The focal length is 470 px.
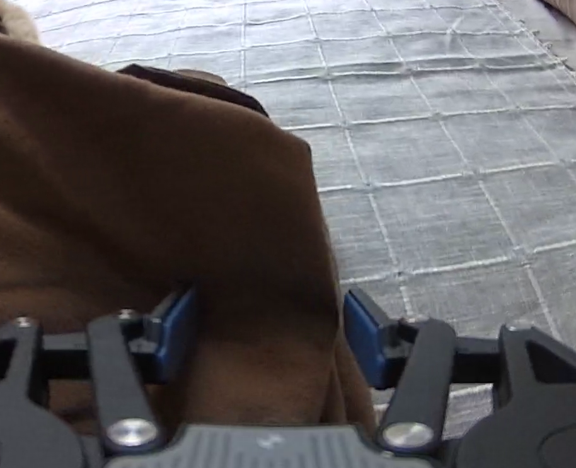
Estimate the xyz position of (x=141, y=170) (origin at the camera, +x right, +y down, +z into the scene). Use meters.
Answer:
(-0.050, -0.021, 0.155)

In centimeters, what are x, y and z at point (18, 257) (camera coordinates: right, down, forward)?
(-9.2, 1.0, 14.4)

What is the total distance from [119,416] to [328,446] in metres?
0.030

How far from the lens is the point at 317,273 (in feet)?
0.515

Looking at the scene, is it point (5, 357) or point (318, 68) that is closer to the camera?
point (5, 357)

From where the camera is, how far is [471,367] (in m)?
0.088

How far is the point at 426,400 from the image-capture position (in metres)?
0.069

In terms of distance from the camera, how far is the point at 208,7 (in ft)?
1.676

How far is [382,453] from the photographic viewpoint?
2.32 inches

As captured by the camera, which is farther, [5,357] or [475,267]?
[475,267]

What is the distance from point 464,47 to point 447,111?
12.4cm

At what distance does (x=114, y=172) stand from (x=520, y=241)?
0.218m

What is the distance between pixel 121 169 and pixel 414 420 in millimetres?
127

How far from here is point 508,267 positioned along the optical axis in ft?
0.785

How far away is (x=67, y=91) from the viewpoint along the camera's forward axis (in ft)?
0.514

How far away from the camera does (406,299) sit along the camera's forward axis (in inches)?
9.11

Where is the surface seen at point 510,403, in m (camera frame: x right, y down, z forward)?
(0.034, 0.027, 0.064)

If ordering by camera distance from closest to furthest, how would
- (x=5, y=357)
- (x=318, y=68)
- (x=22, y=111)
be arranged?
(x=5, y=357), (x=22, y=111), (x=318, y=68)

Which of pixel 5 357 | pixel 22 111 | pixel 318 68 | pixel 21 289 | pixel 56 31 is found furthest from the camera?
pixel 56 31

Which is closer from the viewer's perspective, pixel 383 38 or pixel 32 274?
pixel 32 274

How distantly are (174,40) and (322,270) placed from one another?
1.262 ft

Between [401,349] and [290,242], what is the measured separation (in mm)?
66

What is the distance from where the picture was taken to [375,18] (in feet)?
1.523
